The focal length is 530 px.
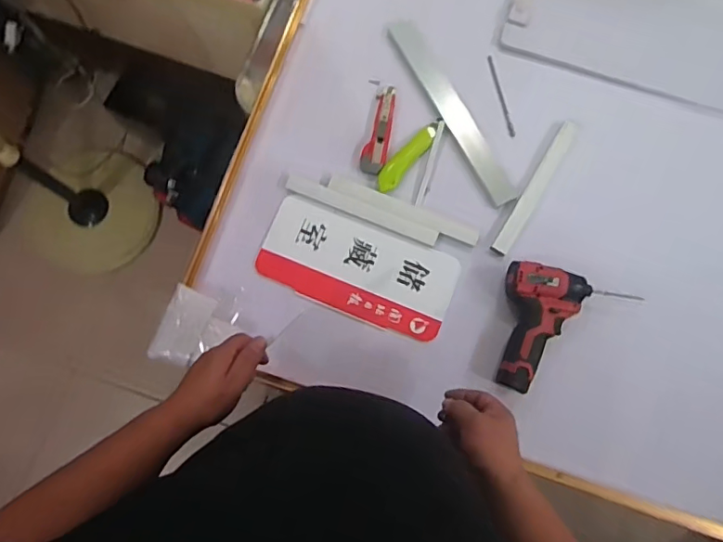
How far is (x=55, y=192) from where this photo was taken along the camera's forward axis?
1.649m

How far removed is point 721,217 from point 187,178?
4.333ft

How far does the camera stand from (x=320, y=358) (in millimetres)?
761

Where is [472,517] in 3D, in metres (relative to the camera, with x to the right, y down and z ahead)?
(0.105, 0.233, 0.497)

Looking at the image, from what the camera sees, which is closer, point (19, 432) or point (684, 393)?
point (684, 393)

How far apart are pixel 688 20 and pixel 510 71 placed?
1.538 feet

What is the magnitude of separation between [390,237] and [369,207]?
0.191 ft

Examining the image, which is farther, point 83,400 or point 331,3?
point 83,400

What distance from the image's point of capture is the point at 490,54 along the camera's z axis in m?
0.907

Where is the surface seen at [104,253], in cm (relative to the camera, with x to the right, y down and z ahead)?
(-81.3, -5.4, 166.4)

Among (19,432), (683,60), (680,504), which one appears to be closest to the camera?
(680,504)

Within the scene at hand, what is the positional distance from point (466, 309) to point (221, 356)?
0.383 meters

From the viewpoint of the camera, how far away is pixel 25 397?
1.588 metres

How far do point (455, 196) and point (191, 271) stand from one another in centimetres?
42.9

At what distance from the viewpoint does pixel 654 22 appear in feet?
3.630

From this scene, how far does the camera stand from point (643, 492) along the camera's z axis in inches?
32.12

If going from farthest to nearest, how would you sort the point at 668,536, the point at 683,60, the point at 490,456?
the point at 668,536 > the point at 683,60 > the point at 490,456

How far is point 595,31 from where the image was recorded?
1.162 m

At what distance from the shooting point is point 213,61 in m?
1.263

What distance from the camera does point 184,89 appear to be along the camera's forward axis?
1.480m

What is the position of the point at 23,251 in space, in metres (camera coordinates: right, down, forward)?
(-1.068, -0.063, 1.664)

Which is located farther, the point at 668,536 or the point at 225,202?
the point at 668,536

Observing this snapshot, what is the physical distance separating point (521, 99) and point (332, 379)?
0.565 m
